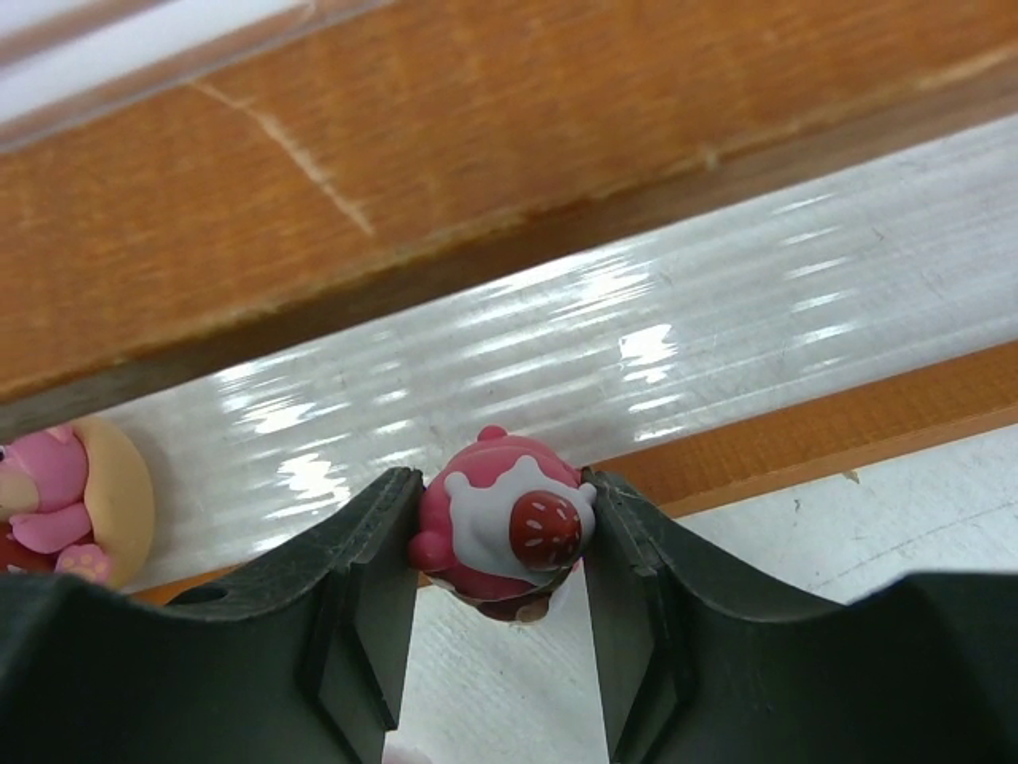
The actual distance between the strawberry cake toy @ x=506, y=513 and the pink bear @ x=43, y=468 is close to 14.6 cm.
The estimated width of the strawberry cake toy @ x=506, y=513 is 3.1 cm.
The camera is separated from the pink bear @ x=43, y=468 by 17.6 cm.
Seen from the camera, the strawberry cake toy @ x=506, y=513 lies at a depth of 11.4 cm.
